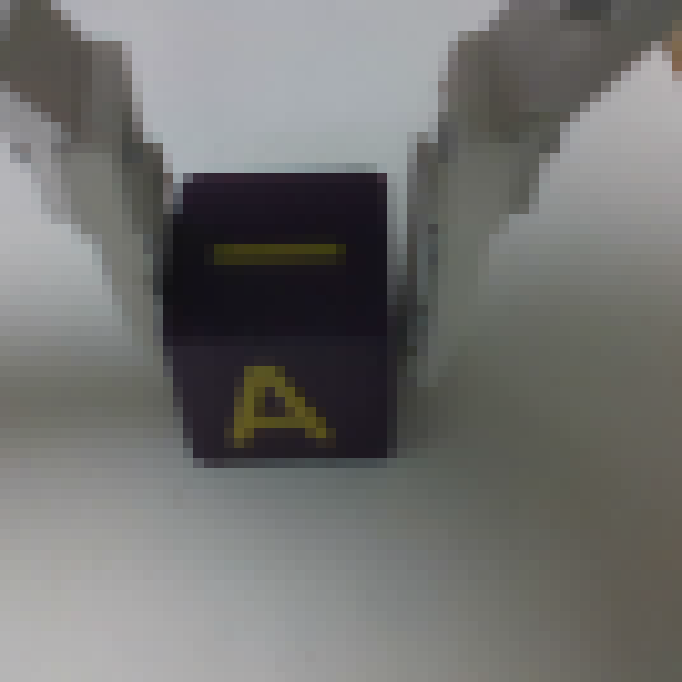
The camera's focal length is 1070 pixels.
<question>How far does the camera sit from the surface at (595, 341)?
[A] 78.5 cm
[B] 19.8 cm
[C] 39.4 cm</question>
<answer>B</answer>
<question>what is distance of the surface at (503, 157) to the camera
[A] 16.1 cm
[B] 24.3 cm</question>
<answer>A</answer>
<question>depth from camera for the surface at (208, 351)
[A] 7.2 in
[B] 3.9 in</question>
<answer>A</answer>
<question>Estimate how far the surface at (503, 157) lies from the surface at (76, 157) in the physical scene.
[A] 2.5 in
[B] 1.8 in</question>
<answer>A</answer>
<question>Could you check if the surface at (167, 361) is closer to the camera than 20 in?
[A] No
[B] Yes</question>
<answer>B</answer>
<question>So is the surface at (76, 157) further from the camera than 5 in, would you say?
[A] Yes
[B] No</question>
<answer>A</answer>
